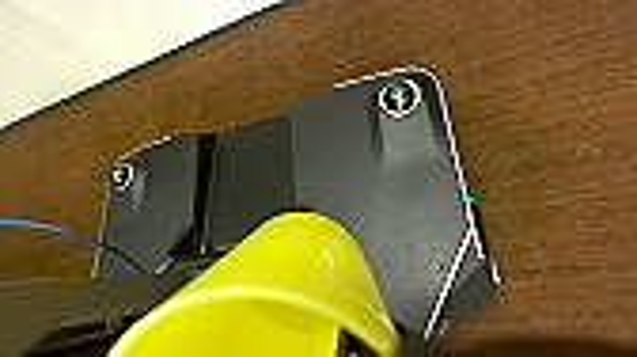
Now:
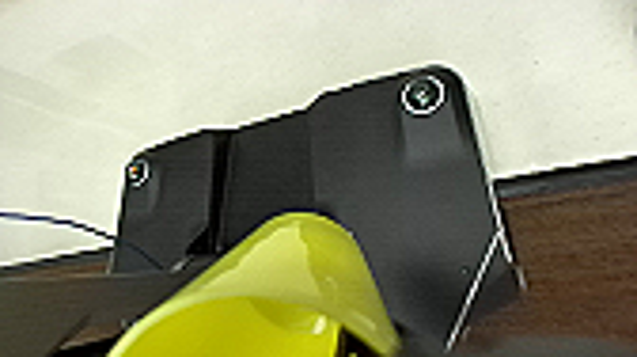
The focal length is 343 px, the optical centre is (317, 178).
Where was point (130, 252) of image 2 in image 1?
[112, 256]
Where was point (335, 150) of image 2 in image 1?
[316, 152]
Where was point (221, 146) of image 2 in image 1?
[206, 149]
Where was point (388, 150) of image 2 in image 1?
[367, 151]
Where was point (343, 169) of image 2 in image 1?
[323, 170]
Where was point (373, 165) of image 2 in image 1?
[352, 166]
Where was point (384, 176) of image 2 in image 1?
[363, 177]
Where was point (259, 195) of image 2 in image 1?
[243, 197]
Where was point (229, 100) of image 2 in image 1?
[213, 103]
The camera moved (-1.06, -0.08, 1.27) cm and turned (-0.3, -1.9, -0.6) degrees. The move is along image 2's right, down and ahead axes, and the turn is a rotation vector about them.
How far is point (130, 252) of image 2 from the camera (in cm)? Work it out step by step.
Same point in image 1: (112, 256)
Lens distortion: small
Corrected for the turn = (112, 256) rotated by (0.3, 1.9, 0.6) degrees = (127, 251)
Shift in x = 127 - 130 = -3 px, too small to triangulate
Depth by eye ~ 61.7 cm
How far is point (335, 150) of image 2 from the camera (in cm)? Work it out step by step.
Same point in image 1: (316, 152)
Lens distortion: small
Corrected for the turn = (316, 152) rotated by (0.3, 1.9, 0.6) degrees = (328, 150)
Shift in x = 328 - 335 = -7 px, too small to triangulate
Depth by eye ~ 50.3 cm
